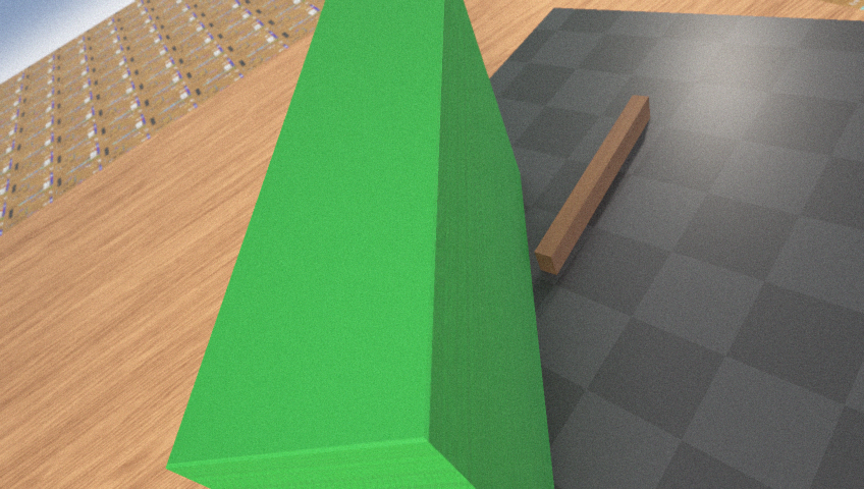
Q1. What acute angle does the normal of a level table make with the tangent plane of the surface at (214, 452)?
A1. 90°.

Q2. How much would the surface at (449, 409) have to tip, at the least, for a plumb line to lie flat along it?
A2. 0°.

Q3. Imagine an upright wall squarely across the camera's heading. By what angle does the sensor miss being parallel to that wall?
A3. 45°.

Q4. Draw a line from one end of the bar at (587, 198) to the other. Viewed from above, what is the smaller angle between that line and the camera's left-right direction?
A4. 54°.

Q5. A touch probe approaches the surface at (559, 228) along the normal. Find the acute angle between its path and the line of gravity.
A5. 1°.

